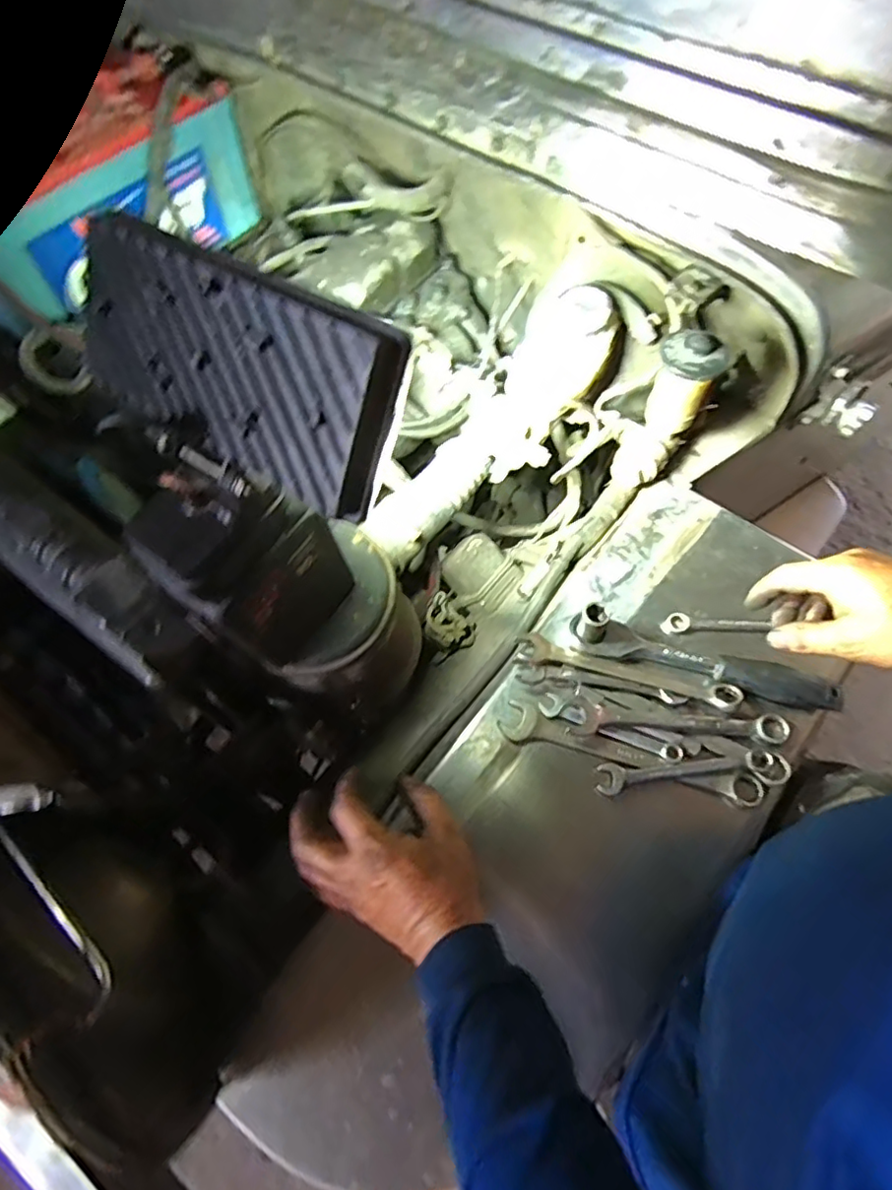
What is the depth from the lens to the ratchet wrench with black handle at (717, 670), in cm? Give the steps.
Edge pixels: (570, 621), (836, 710)
Actual span across the view: about 26.2 cm
Apparent span = sqrt((836 - 570)^2 + (710 - 621)^2) = 280 px
Focal length: about 580 px
Depth = focal length * actual span / apparent span = 580 * 26.2 / 280 = 54.3 cm
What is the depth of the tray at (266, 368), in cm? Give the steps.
Edge pixels: (87, 301), (391, 431)
Actual span across the view: about 18.1 cm
Apparent span = sqrt((391 - 87)^2 + (431 - 301)^2) = 331 px
Depth = focal length * actual span / apparent span = 580 * 18.1 / 331 = 31.7 cm
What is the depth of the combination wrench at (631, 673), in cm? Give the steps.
Edge pixels: (518, 645), (742, 705)
Actual span across the view: about 21.5 cm
Apparent span = sqrt((742 - 518)^2 + (705 - 645)^2) = 232 px
Depth = focal length * actual span / apparent span = 580 * 21.5 / 232 = 53.8 cm
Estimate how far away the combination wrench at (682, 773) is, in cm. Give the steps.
Edge pixels: (597, 779), (789, 768)
Actual span across the view: about 16.7 cm
Apparent span = sqrt((789 - 597)^2 + (779 - 768)^2) = 192 px
Depth = focal length * actual span / apparent span = 580 * 16.7 / 192 = 50.4 cm
